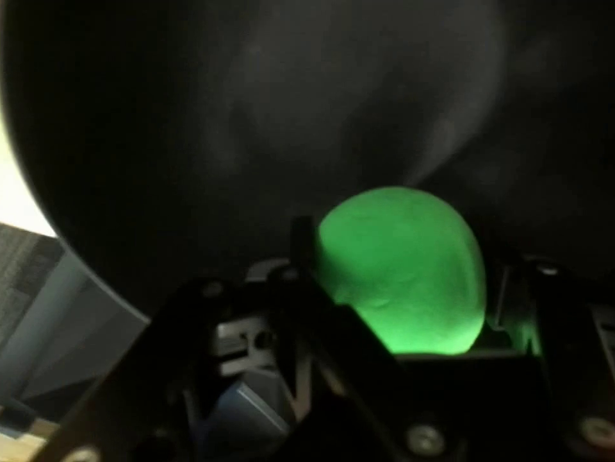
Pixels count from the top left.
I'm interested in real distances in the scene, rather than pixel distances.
line length the spot at x=554, y=49 to the spot at x=327, y=274	10.3 centimeters
the spot at x=251, y=68 observed depth	16.1 centimeters
range to the spot at x=554, y=49	14.8 centimeters
